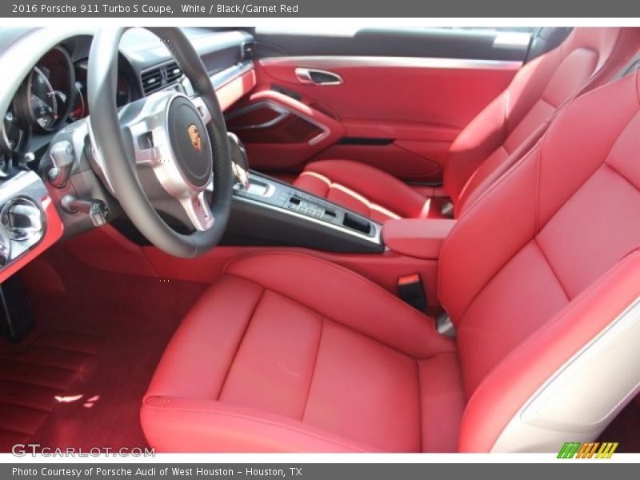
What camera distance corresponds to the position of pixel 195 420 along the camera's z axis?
0.85 meters

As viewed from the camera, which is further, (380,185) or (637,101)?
(380,185)

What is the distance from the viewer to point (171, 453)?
0.88 m

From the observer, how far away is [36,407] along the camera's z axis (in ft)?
4.32

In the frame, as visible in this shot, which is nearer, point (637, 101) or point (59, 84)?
point (637, 101)

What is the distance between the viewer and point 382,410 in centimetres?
102

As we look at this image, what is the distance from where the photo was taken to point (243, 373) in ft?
3.32

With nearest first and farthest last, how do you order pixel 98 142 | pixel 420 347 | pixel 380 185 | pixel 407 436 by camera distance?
pixel 98 142
pixel 407 436
pixel 420 347
pixel 380 185

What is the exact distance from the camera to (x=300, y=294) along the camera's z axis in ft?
3.91

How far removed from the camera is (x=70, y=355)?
144 cm

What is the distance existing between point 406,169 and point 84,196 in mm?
1308

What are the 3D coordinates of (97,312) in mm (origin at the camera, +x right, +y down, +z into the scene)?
(-612, 199, 1494)

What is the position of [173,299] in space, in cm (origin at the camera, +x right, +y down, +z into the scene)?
(-38, 16, 143)

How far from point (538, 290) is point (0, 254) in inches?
32.2

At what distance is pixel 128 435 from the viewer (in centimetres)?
122

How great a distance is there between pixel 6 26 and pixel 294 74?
1204 millimetres

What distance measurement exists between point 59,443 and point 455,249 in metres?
0.98

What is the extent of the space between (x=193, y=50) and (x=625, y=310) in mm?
823

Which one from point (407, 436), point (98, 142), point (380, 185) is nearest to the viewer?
point (98, 142)

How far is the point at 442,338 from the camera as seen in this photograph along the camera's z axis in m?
1.17

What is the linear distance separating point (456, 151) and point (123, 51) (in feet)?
3.32

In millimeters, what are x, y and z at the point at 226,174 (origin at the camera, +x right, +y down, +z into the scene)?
(-188, -131, 1097)

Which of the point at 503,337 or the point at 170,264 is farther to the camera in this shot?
the point at 170,264
